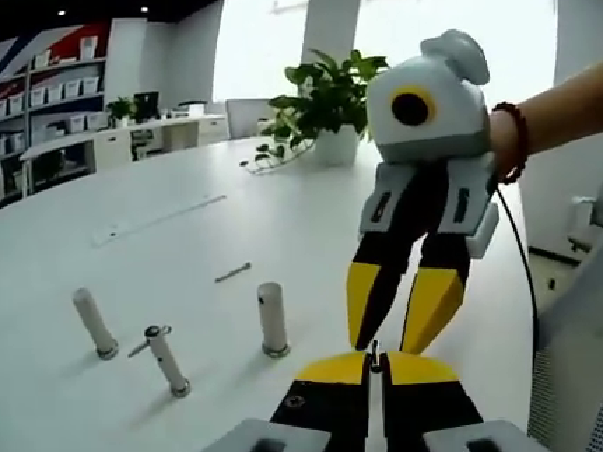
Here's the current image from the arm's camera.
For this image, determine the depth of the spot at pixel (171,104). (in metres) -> Roughly 4.905m from the viewpoint.
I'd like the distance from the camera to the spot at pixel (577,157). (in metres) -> Depth: 1.480m.
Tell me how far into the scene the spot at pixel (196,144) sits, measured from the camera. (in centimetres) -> I'd say 318.6cm.
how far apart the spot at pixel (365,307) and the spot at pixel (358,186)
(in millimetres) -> Around 568mm.
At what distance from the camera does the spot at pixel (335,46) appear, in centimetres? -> Looks like 250.2cm.
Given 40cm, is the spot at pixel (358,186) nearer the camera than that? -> No.
